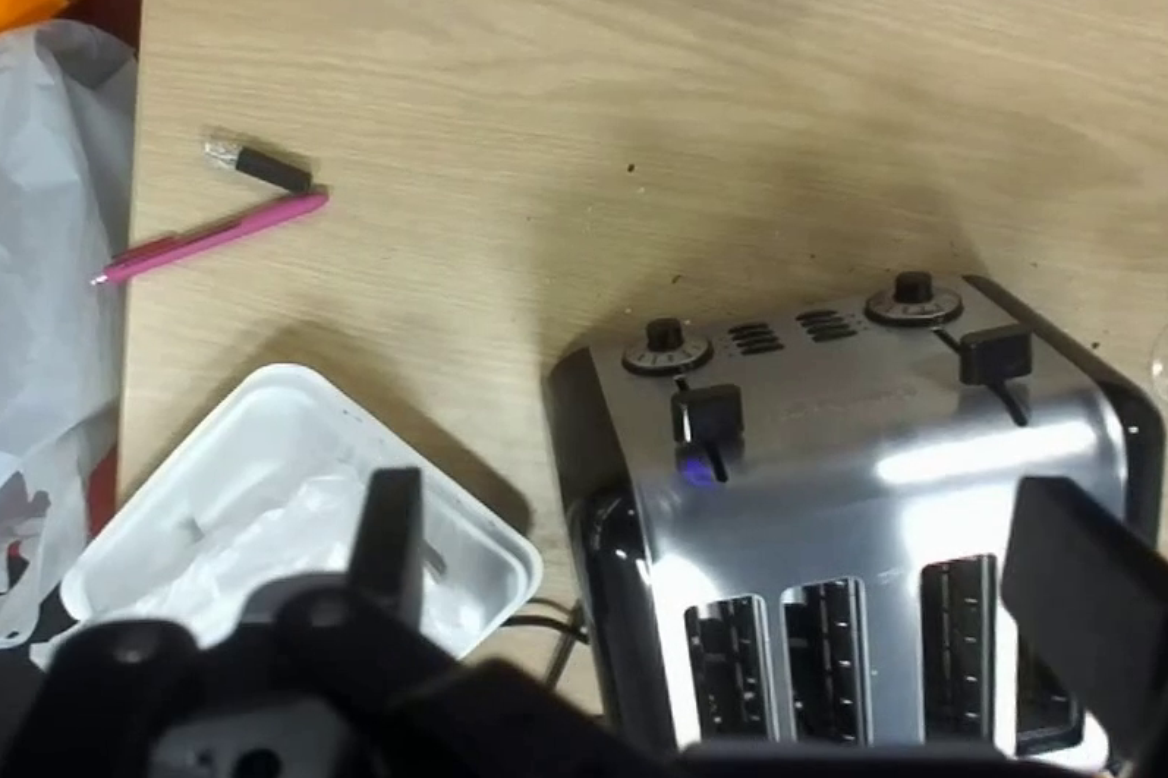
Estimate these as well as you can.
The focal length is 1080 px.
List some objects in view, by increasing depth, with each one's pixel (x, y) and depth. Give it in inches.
1. silver toaster: [784, 525], 19.9 in
2. pink pen: [164, 251], 23.9 in
3. white plastic tray: [285, 428], 25.1 in

